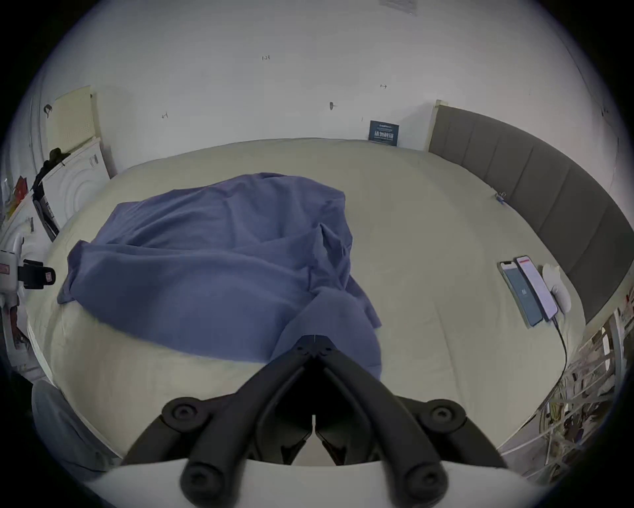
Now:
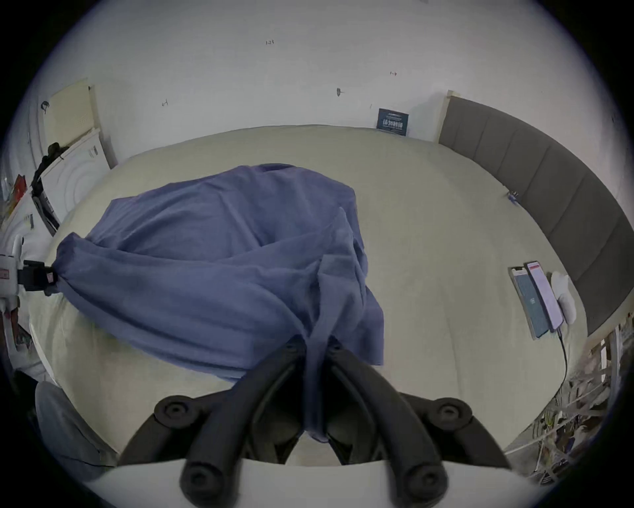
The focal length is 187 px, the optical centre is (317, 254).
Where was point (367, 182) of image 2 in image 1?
[358, 190]
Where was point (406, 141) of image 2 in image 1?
[397, 151]
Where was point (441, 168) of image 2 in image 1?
[430, 174]
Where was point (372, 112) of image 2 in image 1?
[364, 124]
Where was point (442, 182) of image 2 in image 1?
[430, 187]
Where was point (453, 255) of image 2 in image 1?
[440, 252]
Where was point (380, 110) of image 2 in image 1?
[372, 122]
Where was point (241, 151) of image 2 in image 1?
[239, 164]
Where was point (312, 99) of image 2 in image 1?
[306, 113]
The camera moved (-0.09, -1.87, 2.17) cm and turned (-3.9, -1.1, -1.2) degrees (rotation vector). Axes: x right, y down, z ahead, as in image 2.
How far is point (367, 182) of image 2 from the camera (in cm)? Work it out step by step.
Same point in image 1: (358, 190)
Lens distortion: small
Without the rotation = (358, 190) rotated by (3.9, 1.1, 1.2) degrees = (364, 176)
Disparity in y = 176 - 182 = -6 px, too small to triangulate
Depth ~ 35.6 cm
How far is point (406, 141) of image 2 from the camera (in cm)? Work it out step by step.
Same point in image 1: (397, 151)
Lens distortion: too large to triangulate
Depth ~ 66.7 cm
